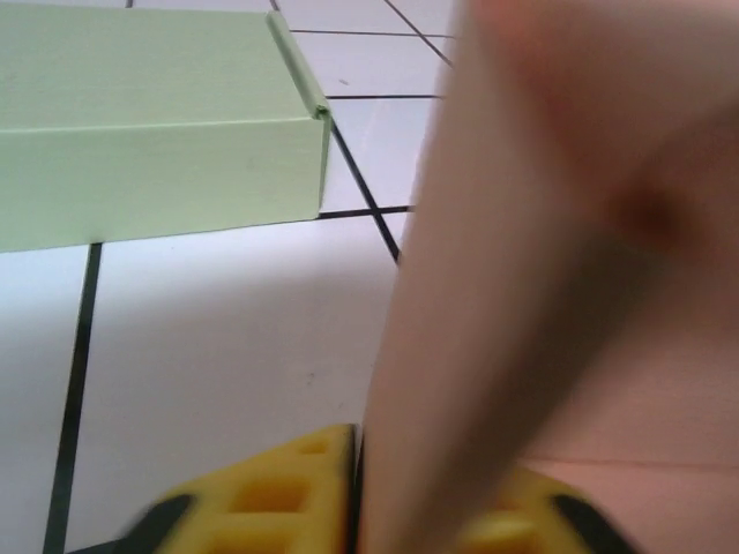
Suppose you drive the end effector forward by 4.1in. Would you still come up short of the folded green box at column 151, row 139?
No
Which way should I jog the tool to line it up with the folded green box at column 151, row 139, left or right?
Left for the folded green box at column 151, row 139.
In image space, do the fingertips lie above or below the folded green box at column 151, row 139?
The fingertips appear below the folded green box at column 151, row 139 in the 2D image.
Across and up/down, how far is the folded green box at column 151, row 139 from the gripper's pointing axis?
Shift 2.6in to the left and 2.0in up.
